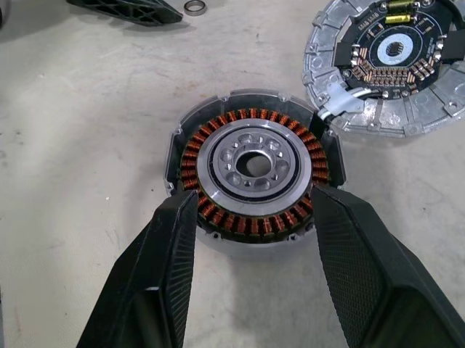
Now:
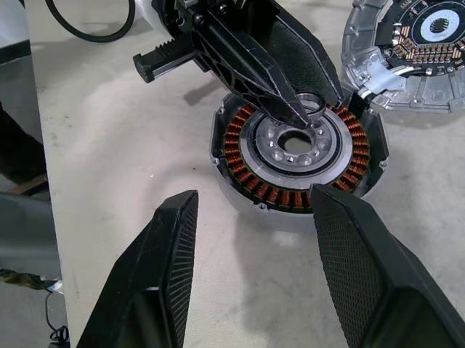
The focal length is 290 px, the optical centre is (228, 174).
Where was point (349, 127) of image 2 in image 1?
[308, 149]
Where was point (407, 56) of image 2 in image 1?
[365, 78]
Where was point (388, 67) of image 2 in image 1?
[347, 89]
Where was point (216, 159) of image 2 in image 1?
[171, 184]
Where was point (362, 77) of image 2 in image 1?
[321, 98]
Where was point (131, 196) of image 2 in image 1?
[85, 221]
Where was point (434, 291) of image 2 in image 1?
on the gripper
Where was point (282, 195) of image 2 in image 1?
[239, 222]
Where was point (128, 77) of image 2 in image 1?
[88, 89]
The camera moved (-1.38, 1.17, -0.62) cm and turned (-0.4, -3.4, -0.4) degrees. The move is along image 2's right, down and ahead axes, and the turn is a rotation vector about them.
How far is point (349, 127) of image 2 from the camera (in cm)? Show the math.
Same point in image 1: (308, 149)
Lens distortion: small
Without the rotation = (308, 149) rotated by (0.4, 3.4, 0.4) degrees = (327, 147)
Parallax in x = 327 − 349 = -22 px
Pixels from centre = 327 − 228 = 99 px
Depth = (focal length × move right − pixels from centre × move ahead) / parallax = (290 × (-1.38) − 99 × (-0.62)) / (-22) = (-400.2 − (-61.38)) / (-22) = -338.82 / (-22) = 15.4 cm
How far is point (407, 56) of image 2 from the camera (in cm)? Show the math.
Same point in image 1: (365, 78)
Lens distortion: small
Without the rotation = (365, 78) rotated by (0.4, 3.4, 0.4) degrees = (388, 74)
Parallax in x = 388 − 407 = -19 px
Pixels from centre = 388 − 228 = 160 px
Depth = (focal length × move right − pixels from centre × move ahead) / parallax = (290 × (-1.38) − 160 × (-0.62)) / (-19) = (-400.2 − (-99.2)) / (-19) = -301 / (-19) = 15.8 cm
